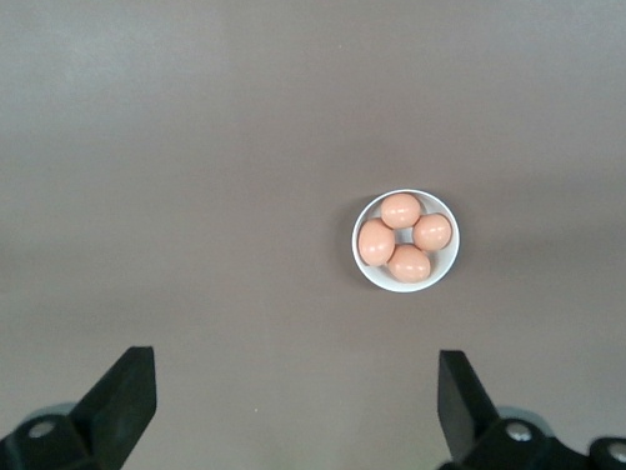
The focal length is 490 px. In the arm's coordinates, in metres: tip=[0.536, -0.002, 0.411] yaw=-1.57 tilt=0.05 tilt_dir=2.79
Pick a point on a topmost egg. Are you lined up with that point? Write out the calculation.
Topmost egg: pixel (400, 210)
Spot straight below the gripper: (325, 179)
Gap right in the image ≈ 0.082 m
Gap up in the image ≈ -0.028 m
Image right, in the arm's axes = (cos(yaw), sin(yaw)) = (cos(-1.57), sin(-1.57)) = (0.001, -1.000)
Image up, in the arm's axes = (-sin(yaw), cos(yaw)) = (1.000, 0.001)
Move = gap right × image right + gap up × image up = 0.082 × (0.001, -1.000) + (-0.028) × (1.000, 0.001) = (-0.028, -0.082) m
New position = tip + move = (0.536, -0.002) + (-0.028, -0.082) = (0.508, -0.084) m
Distance to move = √((-0.028)² + (-0.082)²) = 0.087 m
Lined up (within 0.02 m)? 0.087 ≥ 0.02, so no
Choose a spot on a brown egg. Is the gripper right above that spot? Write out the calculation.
Brown egg: pixel (409, 266)
Spot straight below the gripper: (325, 179)
Gap right in the image ≈ 0.091 m
Gap up in the image ≈ -0.089 m
Image right, in the arm's axes = (cos(yaw), sin(yaw)) = (cos(-1.57), sin(-1.57)) = (0.001, -1.000)
Image up, in the arm's axes = (-sin(yaw), cos(yaw)) = (1.000, 0.001)
Move = gap right × image right + gap up × image up = 0.091 × (0.001, -1.000) + (-0.089) × (1.000, 0.001) = (-0.089, -0.091) m
New position = tip + move = (0.536, -0.002) + (-0.089, -0.091) = (0.447, -0.093) m
Distance to move = √((-0.089)² + (-0.091)²) = 0.127 m
Lined up (within 0.02 m)? 0.127 ≥ 0.02, so no
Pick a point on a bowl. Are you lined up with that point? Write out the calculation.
Bowl: pixel (442, 258)
Spot straight below the gripper: (325, 179)
Gap right in the image ≈ 0.133 m
Gap up in the image ≈ -0.087 m
Image right, in the arm's axes = (cos(yaw), sin(yaw)) = (cos(-1.57), sin(-1.57)) = (0.001, -1.000)
Image up, in the arm's axes = (-sin(yaw), cos(yaw)) = (1.000, 0.001)
Move = gap right × image right + gap up × image up = 0.133 × (0.001, -1.000) + (-0.087) × (1.000, 0.001) = (-0.087, -0.133) m
New position = tip + move = (0.536, -0.002) + (-0.087, -0.133) = (0.449, -0.135) m
Distance to move = √((-0.087)² + (-0.133)²) = 0.159 m
Lined up (within 0.02 m)? 0.159 ≥ 0.02, so no
